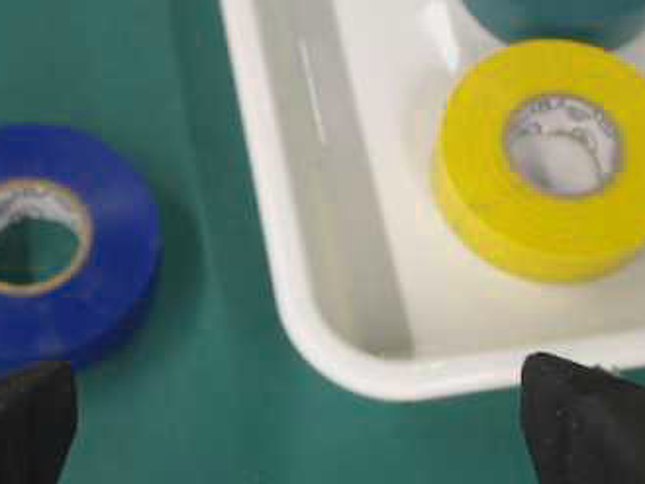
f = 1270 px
[request] What is the distance between the camera and pixel column 616, row 226, in m? Tell me briefly.
[reply] The depth is 0.371 m.
[request] Estimate how far from the lens pixel column 177, row 106 is. (in m) Tell me briefly.
[reply] 0.403 m from the camera.
[request] How far away does the blue roll sit from the point where this was shot, in m? Tell me briefly. Not visible? Then just say skip.
[reply] It's roughly 0.376 m from the lens.
